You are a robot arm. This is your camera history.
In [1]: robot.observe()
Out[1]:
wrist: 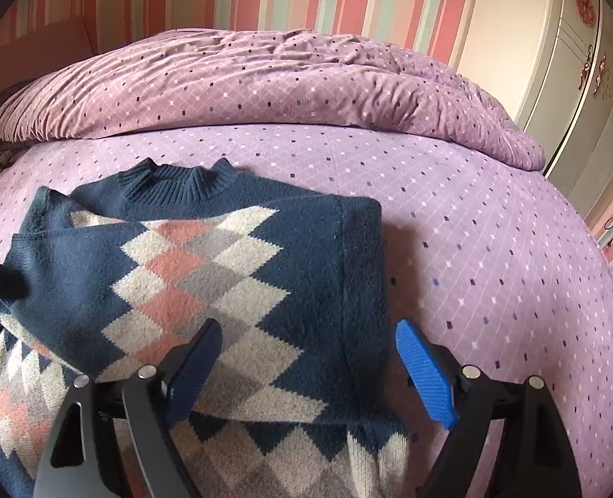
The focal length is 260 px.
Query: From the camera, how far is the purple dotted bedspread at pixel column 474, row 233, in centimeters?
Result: About 30.1 cm
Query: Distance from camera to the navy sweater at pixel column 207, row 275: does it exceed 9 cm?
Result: Yes
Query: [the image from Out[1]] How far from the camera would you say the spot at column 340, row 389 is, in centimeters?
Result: About 14.5 cm
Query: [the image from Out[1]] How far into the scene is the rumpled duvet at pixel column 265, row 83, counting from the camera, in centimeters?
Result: About 39.0 cm
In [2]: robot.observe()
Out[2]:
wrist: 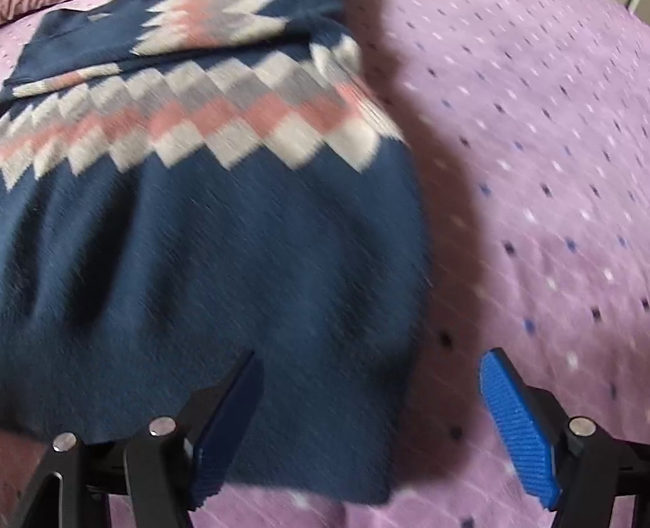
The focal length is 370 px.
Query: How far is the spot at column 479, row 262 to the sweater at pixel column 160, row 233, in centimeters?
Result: About 19.1 cm
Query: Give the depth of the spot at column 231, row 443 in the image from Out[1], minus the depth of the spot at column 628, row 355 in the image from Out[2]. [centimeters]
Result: -3.5 cm
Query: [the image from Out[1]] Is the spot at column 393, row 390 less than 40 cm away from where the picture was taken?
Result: Yes
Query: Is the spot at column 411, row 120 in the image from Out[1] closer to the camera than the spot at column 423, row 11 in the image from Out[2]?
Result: No
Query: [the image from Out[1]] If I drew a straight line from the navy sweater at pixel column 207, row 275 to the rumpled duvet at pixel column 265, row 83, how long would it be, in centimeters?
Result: About 37.4 cm
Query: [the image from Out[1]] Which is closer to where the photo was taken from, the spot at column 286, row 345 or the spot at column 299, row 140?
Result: The spot at column 286, row 345
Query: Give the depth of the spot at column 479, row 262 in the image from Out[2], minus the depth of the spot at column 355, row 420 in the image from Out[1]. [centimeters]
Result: 7.1 cm
